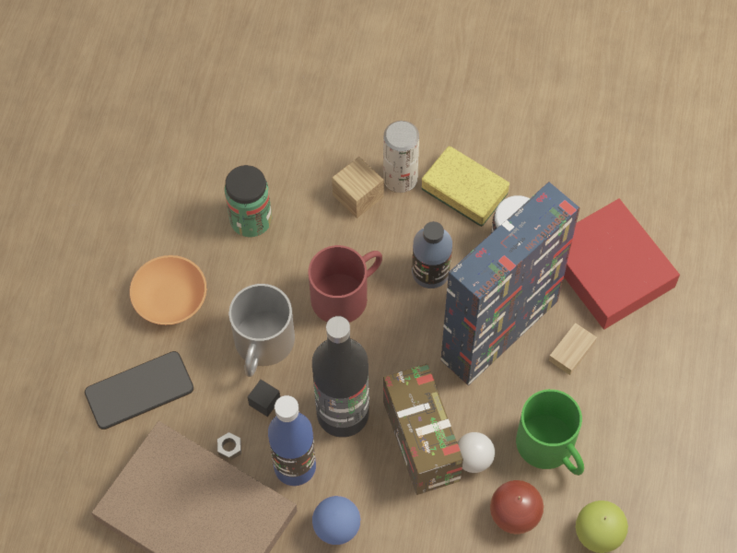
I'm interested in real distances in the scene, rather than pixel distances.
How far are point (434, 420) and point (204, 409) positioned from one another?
34.7cm

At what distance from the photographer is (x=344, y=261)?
2351 mm

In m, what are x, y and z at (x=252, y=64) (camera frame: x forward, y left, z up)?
(2.563, 0.187, 0.343)

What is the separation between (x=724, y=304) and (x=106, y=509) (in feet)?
3.12

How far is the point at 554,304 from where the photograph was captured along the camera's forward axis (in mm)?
2368

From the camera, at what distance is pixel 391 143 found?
234.1cm

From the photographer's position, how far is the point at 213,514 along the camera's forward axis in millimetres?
2198

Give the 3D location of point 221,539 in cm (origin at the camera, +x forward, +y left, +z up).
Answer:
(218.2, 20.2, -36.1)

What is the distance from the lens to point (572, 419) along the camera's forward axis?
2245 millimetres

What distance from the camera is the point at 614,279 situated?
2339 mm

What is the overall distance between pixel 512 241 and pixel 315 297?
14.00 inches

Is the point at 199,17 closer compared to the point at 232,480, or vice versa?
the point at 232,480

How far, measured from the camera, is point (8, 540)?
2217 mm

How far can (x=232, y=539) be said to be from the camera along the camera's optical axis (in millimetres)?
2182

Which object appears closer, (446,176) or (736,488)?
(736,488)

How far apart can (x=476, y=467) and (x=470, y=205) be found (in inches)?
16.56
